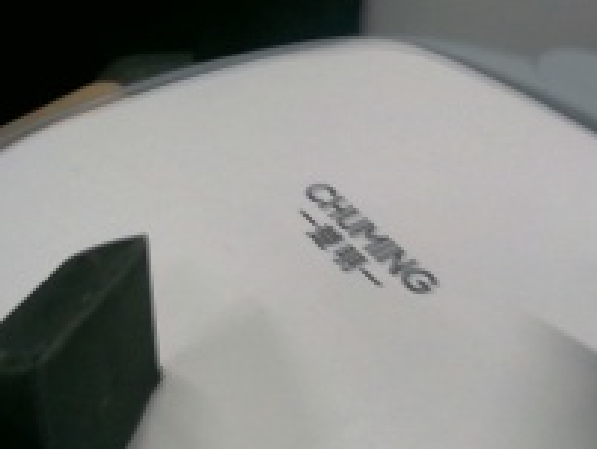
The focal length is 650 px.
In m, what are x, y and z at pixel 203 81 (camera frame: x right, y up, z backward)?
(-0.027, 0.040, -0.186)

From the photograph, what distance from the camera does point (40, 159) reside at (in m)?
0.16

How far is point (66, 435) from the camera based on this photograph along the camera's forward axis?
0.07 metres

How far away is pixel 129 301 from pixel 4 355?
0.067 feet

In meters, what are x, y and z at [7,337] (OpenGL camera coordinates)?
(-0.031, -0.012, -0.071)

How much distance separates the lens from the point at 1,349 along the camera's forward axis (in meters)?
0.07

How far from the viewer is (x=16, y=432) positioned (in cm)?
6.6

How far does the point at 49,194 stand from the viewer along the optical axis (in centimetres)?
14.0

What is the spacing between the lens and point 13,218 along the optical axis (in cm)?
13.1

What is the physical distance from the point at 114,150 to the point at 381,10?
72.10 inches

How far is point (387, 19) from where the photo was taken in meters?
1.87

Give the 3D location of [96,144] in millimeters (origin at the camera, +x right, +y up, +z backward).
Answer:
(-50, 20, -163)

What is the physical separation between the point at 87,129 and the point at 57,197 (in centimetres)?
3.6

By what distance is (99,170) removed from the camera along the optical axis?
0.488 ft

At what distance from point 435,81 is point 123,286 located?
0.417 ft

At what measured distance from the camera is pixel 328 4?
163.5 cm
